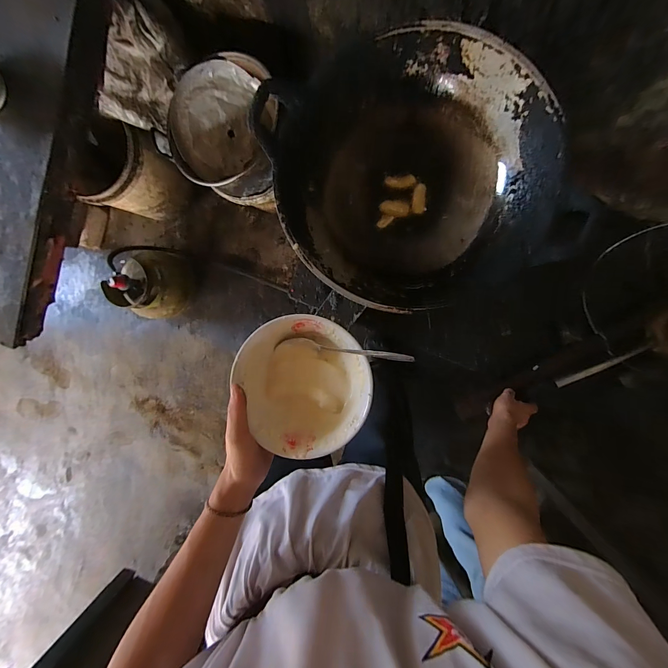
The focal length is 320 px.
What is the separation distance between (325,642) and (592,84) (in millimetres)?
1085

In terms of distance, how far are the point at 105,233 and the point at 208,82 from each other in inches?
40.45

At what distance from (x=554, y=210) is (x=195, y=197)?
4.646 feet

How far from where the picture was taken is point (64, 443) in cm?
176.8

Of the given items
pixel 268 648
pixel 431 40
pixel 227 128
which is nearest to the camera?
pixel 268 648

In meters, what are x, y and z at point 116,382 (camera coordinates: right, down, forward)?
(-1.086, 0.243, 1.598)

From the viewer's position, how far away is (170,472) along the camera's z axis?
5.486 ft

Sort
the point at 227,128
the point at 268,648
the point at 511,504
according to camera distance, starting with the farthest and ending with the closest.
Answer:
the point at 227,128 → the point at 511,504 → the point at 268,648

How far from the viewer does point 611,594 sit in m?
0.259

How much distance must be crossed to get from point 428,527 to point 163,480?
5.408 feet

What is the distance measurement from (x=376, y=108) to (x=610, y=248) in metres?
0.606

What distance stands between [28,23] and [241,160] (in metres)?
0.494

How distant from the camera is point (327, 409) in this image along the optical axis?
0.385 metres

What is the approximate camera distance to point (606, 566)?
0.949 feet

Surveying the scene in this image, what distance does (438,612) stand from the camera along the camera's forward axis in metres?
0.274

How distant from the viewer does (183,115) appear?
0.904 m

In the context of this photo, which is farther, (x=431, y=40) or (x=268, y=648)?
(x=431, y=40)

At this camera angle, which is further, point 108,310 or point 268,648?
point 108,310

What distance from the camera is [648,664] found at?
0.199m

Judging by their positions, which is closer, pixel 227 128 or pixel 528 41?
pixel 528 41

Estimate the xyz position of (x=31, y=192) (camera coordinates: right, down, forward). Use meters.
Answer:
(-0.605, -0.284, 0.641)

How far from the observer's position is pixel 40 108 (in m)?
0.625

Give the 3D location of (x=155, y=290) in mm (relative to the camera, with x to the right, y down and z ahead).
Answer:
(-681, -165, 1220)
